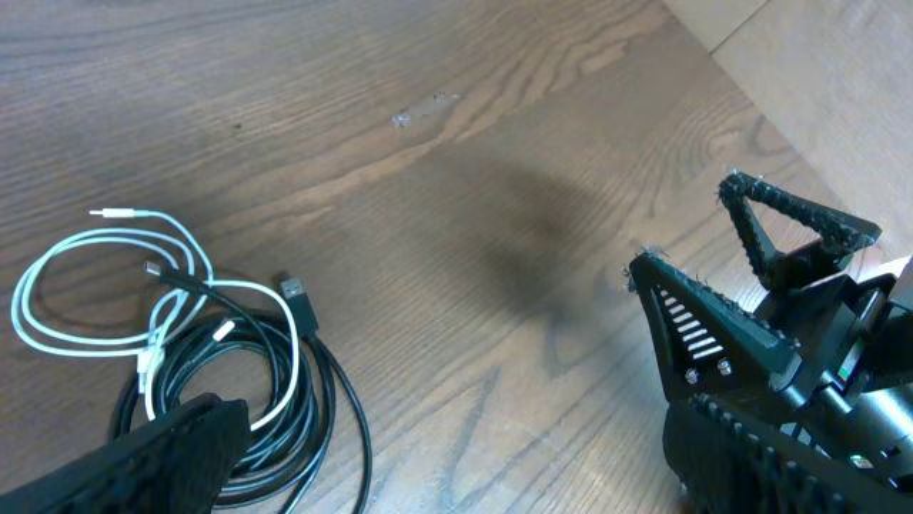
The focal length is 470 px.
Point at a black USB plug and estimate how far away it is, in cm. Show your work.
Position in the image: (293, 290)
Endpoints: (289, 280), (310, 334)
Size in the image = √((310 - 289)² + (334 - 280)²) = 58 px
Actual size ≈ 4.1 cm
Distance from the camera = focal length × actual size / size in the image = 470 × 4.1 / 58 = 33.2 cm
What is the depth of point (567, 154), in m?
0.49
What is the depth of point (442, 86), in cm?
46.4
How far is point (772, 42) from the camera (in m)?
0.64
